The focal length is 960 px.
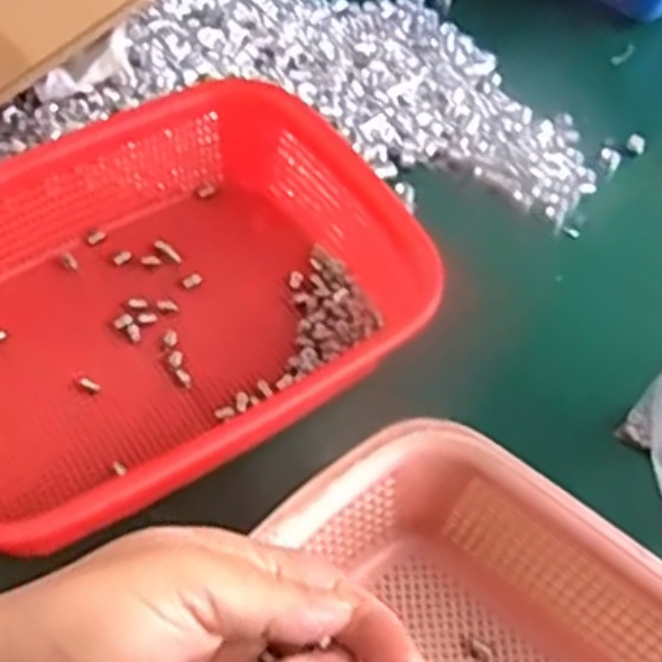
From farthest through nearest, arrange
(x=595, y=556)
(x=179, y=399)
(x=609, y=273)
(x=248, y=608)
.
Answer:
(x=609, y=273)
(x=179, y=399)
(x=595, y=556)
(x=248, y=608)

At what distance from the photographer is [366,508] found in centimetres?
43.5

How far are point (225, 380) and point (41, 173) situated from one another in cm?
15.6

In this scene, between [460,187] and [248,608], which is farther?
[460,187]

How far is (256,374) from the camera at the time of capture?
524 mm

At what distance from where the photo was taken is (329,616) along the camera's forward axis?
30.9 cm

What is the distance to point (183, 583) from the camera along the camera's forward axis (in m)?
0.29

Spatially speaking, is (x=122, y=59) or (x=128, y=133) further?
(x=122, y=59)

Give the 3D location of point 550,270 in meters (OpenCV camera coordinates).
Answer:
(0.135, -0.037, 0.610)

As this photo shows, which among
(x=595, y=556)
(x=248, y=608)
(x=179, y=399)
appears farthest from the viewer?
(x=179, y=399)

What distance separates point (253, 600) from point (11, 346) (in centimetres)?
28.3

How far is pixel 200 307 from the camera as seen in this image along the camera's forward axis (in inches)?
21.58

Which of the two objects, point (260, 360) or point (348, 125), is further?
point (348, 125)

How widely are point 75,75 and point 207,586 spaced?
1.457 feet

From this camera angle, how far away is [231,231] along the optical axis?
583 millimetres

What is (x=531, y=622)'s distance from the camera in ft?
1.53

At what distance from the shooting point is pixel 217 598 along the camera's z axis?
0.972 feet

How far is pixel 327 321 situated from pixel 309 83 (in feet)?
0.65

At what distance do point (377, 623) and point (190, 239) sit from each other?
1.049 ft

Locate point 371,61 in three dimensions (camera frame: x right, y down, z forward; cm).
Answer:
(2.7, -19.0, 68.7)

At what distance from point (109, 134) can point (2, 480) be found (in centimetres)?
20.2

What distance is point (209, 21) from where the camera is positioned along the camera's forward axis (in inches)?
27.55

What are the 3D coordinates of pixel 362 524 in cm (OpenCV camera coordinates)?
(1.3, 8.9, 44.1)
